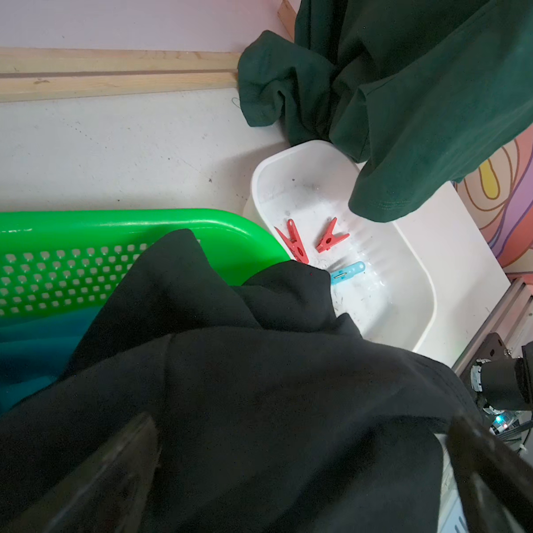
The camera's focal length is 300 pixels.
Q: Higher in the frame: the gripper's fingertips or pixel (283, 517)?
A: The gripper's fingertips.
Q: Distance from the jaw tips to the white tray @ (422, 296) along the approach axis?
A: 254 mm.
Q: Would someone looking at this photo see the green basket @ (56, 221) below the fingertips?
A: No.
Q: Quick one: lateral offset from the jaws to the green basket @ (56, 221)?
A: Left: 136 mm.
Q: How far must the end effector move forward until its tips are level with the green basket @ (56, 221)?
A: 96 mm.
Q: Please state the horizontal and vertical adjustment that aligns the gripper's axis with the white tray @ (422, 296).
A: Right: 155 mm, down: 117 mm.
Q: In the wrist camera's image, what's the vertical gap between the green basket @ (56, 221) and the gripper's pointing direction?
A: Up: 32 mm.
